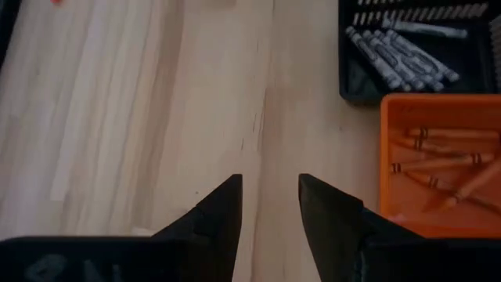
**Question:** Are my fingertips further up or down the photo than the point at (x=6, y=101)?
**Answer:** Down.

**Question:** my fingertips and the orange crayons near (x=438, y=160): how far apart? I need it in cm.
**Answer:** 19.8 cm.

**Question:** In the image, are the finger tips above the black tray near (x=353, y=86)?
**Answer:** No.

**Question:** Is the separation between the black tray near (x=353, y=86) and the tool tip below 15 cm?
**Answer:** No.

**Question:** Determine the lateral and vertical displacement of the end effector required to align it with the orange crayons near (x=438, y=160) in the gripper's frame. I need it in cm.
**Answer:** Right 15.9 cm and down 3.7 cm.

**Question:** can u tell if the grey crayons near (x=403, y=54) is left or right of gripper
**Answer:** Right.

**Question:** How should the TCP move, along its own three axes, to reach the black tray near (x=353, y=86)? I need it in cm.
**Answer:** Right 9.2 cm, up 2.2 cm and forward 16.5 cm.

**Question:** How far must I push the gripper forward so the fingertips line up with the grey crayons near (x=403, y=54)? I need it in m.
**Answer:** 0.166 m.

